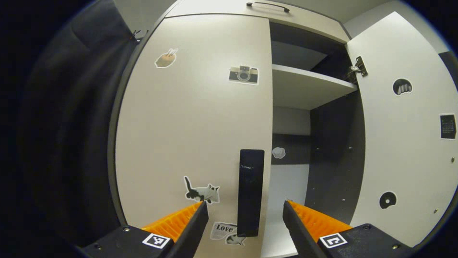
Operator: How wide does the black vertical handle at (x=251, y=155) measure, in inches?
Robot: 1.1in
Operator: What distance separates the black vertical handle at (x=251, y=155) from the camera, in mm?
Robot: 173mm
